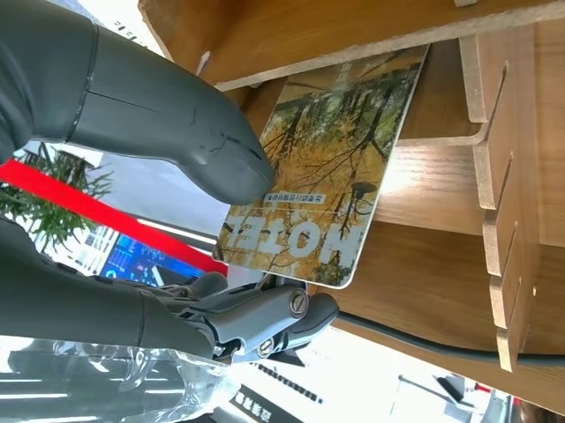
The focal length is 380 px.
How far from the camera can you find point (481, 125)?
90mm

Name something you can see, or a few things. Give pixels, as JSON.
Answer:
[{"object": "room key card", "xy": [319, 168]}]

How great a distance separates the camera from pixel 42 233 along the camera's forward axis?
2.58 m

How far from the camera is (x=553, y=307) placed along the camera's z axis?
15.7 centimetres

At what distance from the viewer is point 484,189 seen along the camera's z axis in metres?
0.10

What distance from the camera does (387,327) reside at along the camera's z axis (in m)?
0.17

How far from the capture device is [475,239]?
188 mm
